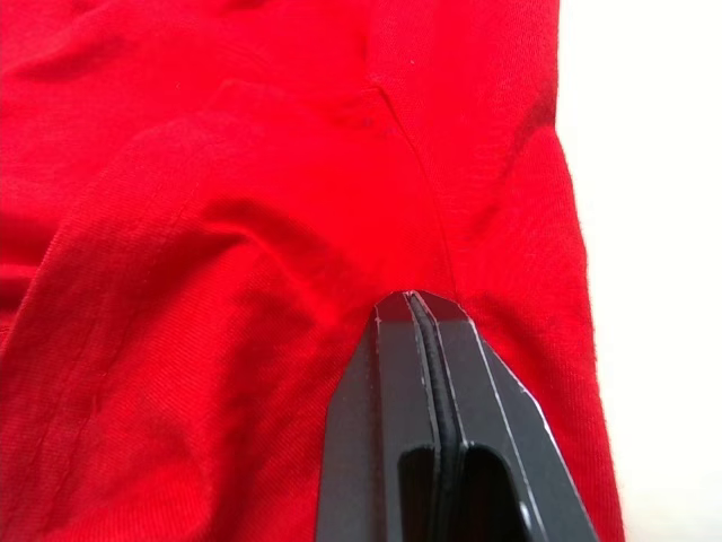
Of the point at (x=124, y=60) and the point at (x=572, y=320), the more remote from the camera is the point at (x=124, y=60).
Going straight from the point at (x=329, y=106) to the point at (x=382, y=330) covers 67mm.
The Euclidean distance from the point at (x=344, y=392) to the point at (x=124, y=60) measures 121mm.
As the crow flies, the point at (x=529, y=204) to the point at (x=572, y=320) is 27mm.
